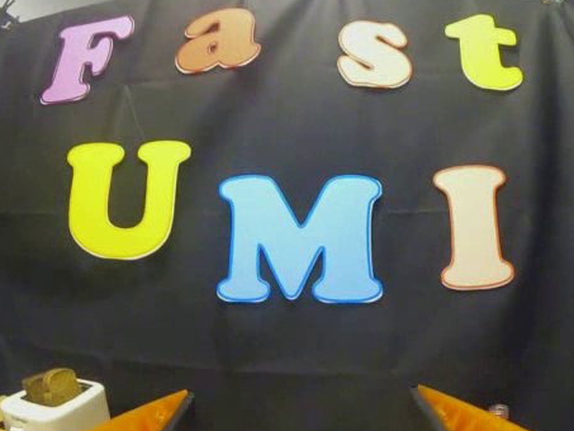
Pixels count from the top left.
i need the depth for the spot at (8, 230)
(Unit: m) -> 0.928 meters
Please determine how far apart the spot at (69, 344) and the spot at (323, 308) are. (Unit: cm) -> 64.3 centimeters
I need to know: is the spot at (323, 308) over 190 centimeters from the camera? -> no
